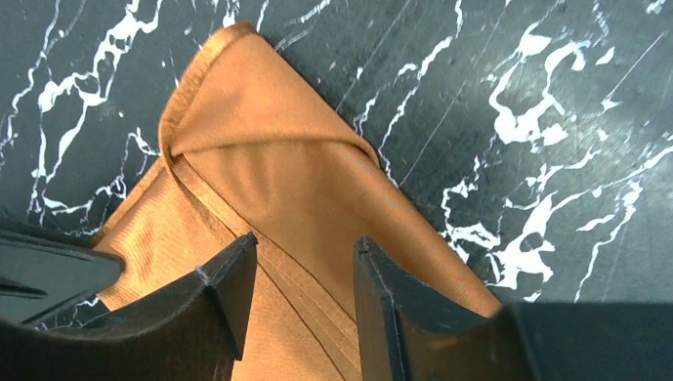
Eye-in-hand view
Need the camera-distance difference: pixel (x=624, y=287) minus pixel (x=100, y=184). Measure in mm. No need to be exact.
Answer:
-82 mm.
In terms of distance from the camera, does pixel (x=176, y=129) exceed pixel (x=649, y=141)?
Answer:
Yep.
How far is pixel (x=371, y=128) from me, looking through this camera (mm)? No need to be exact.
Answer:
181 mm.
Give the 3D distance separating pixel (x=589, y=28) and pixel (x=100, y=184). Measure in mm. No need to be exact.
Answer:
248 mm.
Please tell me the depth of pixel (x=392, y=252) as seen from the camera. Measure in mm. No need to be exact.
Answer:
173 mm.
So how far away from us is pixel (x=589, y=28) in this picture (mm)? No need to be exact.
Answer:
150 mm.
